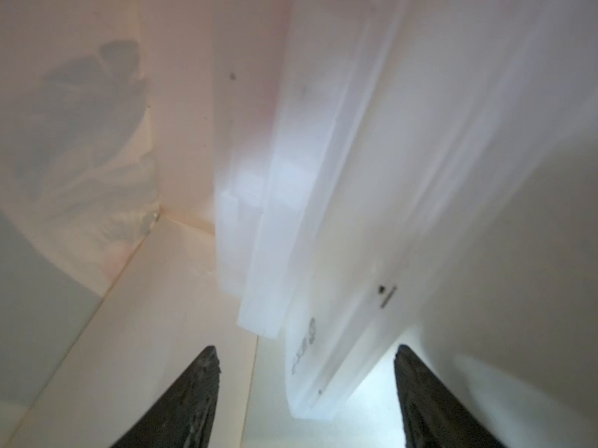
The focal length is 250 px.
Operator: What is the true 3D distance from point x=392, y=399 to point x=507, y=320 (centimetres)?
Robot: 7.4
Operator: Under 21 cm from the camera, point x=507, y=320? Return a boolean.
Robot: true
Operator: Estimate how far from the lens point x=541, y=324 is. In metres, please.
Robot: 0.078
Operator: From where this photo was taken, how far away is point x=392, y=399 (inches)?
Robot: 5.2
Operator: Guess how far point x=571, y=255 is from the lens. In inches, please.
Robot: 2.8
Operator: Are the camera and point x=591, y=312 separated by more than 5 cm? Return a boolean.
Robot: true
